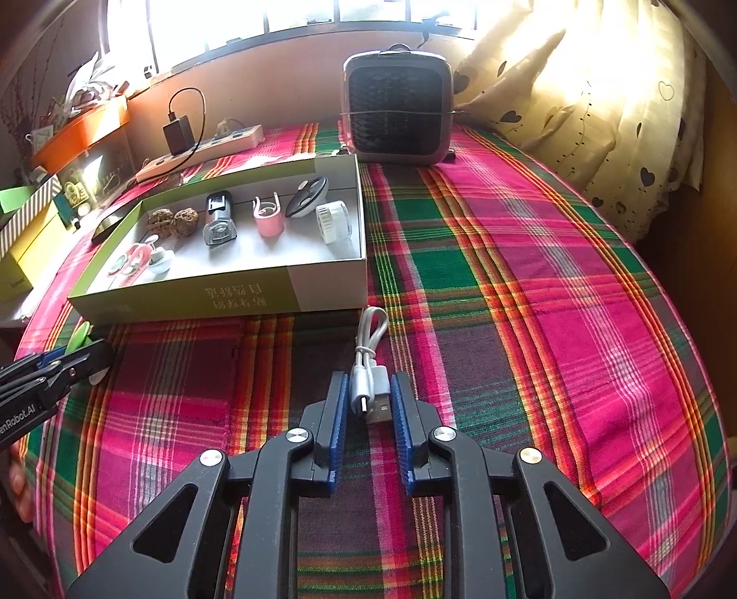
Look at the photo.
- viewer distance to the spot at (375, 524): 8.9 centimeters
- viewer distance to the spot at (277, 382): 13.2 centimeters
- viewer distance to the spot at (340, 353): 14.1 centimeters
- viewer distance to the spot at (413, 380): 13.1 centimeters
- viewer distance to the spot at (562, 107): 34.4 centimeters
